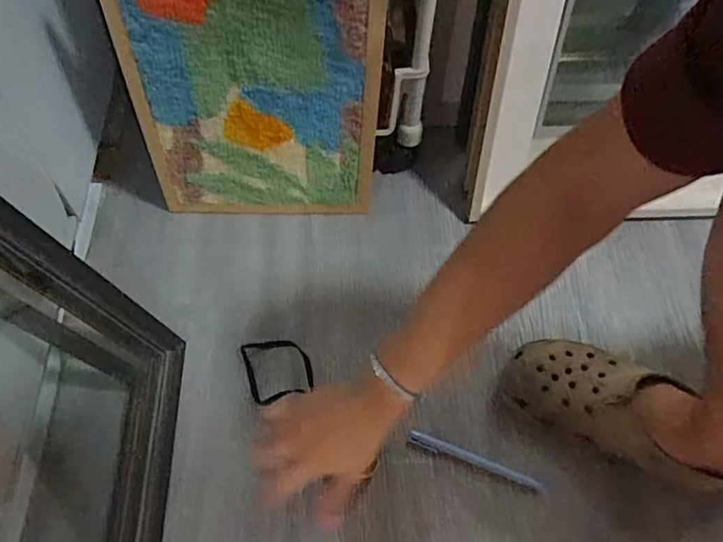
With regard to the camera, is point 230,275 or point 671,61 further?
point 230,275

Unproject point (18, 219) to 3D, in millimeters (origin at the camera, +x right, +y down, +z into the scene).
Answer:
(-283, -43, 437)

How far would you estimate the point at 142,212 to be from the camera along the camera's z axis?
0.767 m

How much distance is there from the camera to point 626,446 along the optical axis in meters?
0.588

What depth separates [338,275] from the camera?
28.38 inches

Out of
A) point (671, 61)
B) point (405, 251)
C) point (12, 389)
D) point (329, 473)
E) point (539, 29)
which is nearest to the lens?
point (671, 61)

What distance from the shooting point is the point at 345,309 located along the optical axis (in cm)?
68.5

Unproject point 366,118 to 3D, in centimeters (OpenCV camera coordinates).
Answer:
(0.3, -17.5, 66.3)

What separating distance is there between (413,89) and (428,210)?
16.0 cm

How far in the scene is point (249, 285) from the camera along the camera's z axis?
0.705 meters

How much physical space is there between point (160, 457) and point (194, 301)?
194 mm

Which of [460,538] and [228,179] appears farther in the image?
[228,179]

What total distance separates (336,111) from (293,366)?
29.9 cm

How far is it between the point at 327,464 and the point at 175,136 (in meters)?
0.424

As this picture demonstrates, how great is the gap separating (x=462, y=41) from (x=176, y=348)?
0.597 m

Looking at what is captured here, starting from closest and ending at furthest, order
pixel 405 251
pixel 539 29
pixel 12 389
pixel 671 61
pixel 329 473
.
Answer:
pixel 671 61, pixel 329 473, pixel 12 389, pixel 539 29, pixel 405 251

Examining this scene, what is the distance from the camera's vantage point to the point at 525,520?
0.580 m

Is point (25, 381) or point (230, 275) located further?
point (230, 275)

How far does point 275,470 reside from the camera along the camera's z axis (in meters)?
0.493

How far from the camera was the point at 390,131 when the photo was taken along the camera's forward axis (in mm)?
747

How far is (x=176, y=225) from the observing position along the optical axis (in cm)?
75.9

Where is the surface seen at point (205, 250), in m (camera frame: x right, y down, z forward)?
(-0.213, -0.027, 0.738)

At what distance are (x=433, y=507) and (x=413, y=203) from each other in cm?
40.6
